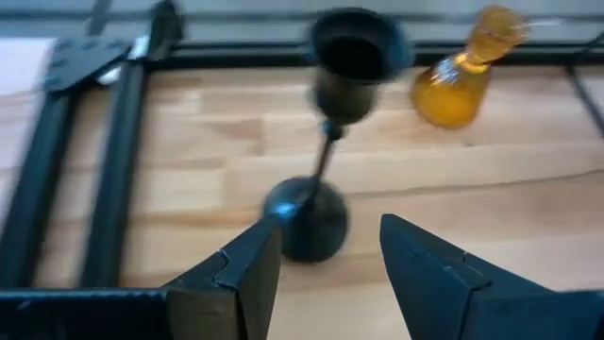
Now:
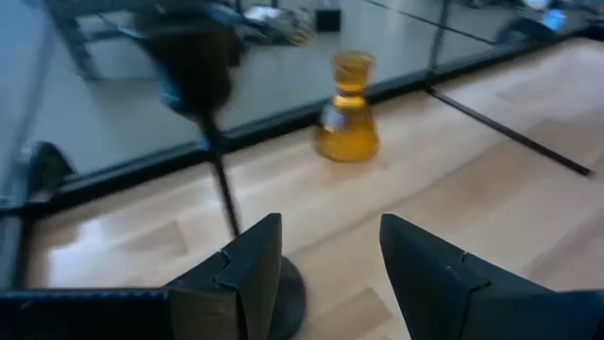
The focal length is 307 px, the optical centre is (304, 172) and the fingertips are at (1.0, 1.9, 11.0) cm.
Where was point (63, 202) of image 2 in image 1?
[173, 64]
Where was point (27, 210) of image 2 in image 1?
[147, 62]
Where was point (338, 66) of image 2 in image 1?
[483, 29]
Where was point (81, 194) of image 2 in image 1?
[189, 62]
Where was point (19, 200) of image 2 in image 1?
[143, 51]
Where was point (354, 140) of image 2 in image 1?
[453, 105]
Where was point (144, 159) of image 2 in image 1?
[247, 46]
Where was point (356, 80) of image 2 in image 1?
[492, 49]
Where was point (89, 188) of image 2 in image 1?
[196, 59]
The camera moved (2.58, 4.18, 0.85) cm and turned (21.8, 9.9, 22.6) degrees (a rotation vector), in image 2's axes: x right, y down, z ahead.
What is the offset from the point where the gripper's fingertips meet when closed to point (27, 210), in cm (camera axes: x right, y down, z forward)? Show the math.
Same point in image 1: (147, 62)
Lens distortion: small
Corrected for the turn = (147, 62) rotated by (-21.8, -9.9, -22.6) degrees = (68, 260)
Shift in y = 260 - 210 = 50 px
Pixels from centre = 260 - 172 = 88 px
Depth = (focal length * move down - pixels from centre * move ahead) / shift = (307 * 4.18 - 88 * 0.85) / 50 = (1283.26 - 74.8) / 50 = 1208.46 / 50 = 24.2 cm
Right of the camera ≈ -22.2 cm
Down from the camera ≈ 3.0 cm
Offset = (right, down, depth) - fingertips = (-22.2, 3.0, 24.2) - (1.0, 1.9, 11.0) = (-23.2, 1.1, 13.2) cm
Is that point where the fingertips would close? no
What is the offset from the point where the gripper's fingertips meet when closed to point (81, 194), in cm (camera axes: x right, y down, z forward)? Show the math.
Same point in image 1: (189, 62)
Lens distortion: small
Corrected for the turn = (189, 62) rotated by (-21.8, -9.9, -22.6) degrees = (116, 242)
Shift in y = 242 - 194 = 48 px
Pixels from centre = 242 - 172 = 70 px
Depth = (focal length * move down - pixels from centre * move ahead) / shift = (307 * 4.18 - 70 * 0.85) / 48 = (1283.26 - 59.5) / 48 = 1223.76 / 48 = 25.5 cm
Right of the camera ≈ -18.8 cm
Down from the camera ≈ 1.8 cm
Offset = (right, down, depth) - fingertips = (-18.8, 1.8, 25.5) - (1.0, 1.9, 11.0) = (-19.8, -0.1, 14.5) cm
Is that point where the fingertips would close? no
